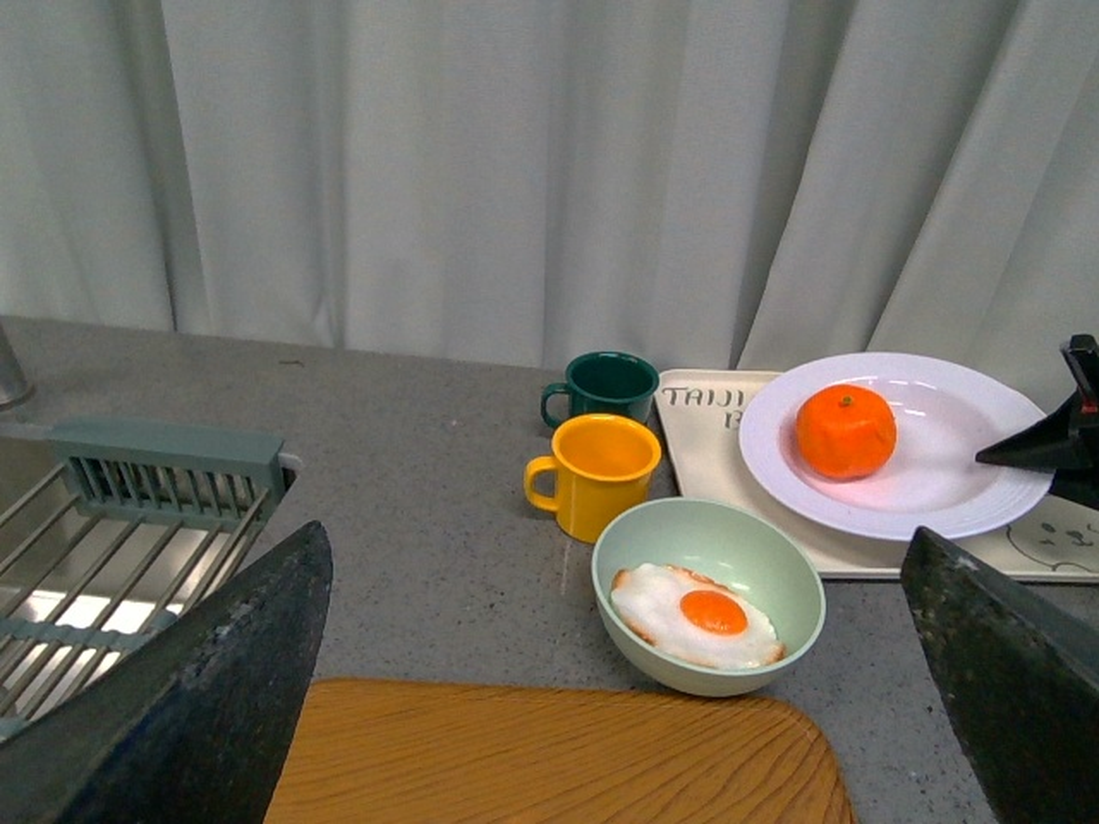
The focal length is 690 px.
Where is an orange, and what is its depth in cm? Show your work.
Position in the image: (845, 428)
Edges: (845, 385), (845, 479)
Span in pixels = 479 − 385 = 94 px
Physical span ≈ 7.5 cm
Distance = focal length × physical span ÷ span in pixels = 690 × 7.5 ÷ 94 = 55.1 cm
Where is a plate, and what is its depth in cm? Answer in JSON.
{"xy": [952, 411], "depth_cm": 57.1}
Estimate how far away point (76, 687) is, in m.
0.428
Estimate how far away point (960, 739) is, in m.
0.087
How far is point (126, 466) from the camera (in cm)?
57.7
